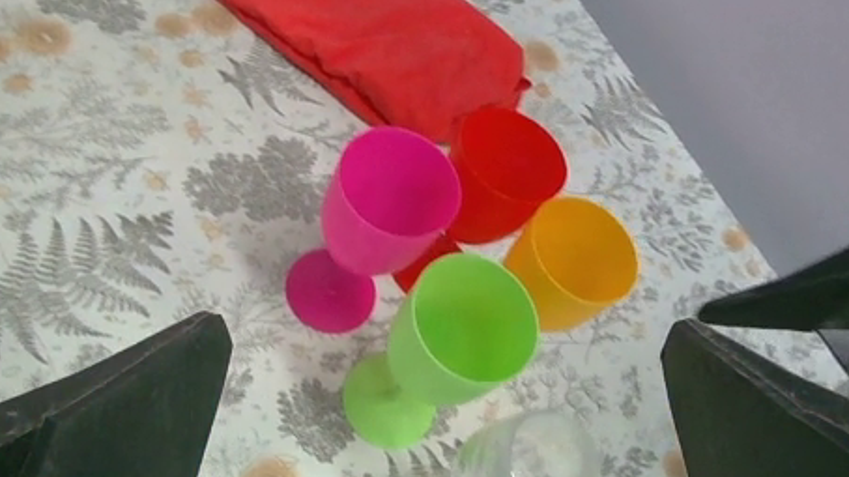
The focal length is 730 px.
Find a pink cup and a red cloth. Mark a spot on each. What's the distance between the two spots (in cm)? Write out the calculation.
Pink cup: at (395, 193), depth ≈ 51.0 cm
Red cloth: at (395, 43), depth ≈ 70.2 cm
Gap in the image plane ≈ 15.8 cm
Depth gap = 70.2 - 51.0 = 19.2 cm
Straight-line distance = √(gap in the image plane² + depth gap²) = √(15.8² + 19.2²) = 24.9 cm
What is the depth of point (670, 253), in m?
0.768
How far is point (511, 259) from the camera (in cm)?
50.7
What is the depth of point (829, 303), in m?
0.301
